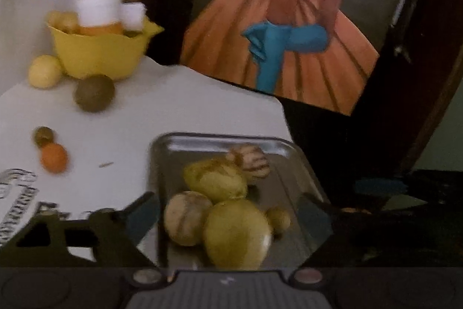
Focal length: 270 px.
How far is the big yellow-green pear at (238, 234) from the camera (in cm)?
21.2
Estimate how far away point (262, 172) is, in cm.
29.9
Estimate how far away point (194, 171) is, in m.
0.271
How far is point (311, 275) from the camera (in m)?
0.057
